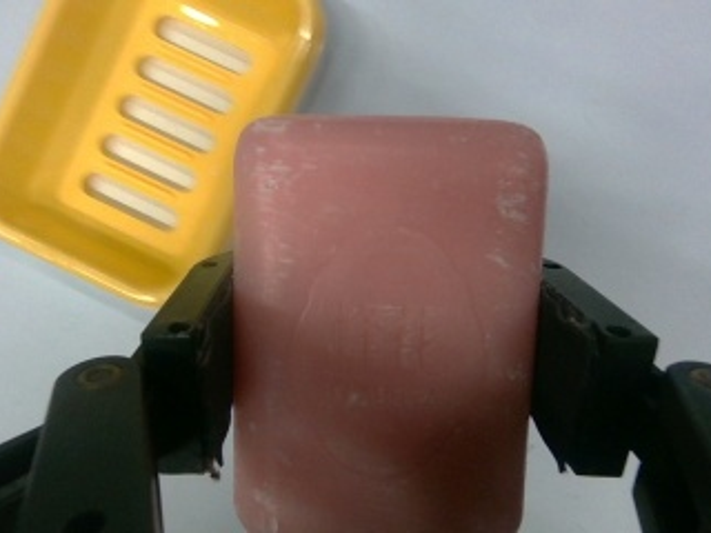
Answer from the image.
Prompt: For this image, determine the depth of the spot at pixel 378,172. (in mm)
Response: 66 mm.

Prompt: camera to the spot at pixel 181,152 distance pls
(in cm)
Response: 19.1 cm.

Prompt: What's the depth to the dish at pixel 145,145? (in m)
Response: 0.189 m.

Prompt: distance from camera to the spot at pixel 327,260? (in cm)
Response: 6.7 cm.

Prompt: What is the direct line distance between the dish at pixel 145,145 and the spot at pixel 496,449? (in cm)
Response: 17.4 cm.

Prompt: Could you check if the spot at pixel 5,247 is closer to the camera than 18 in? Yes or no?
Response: Yes.

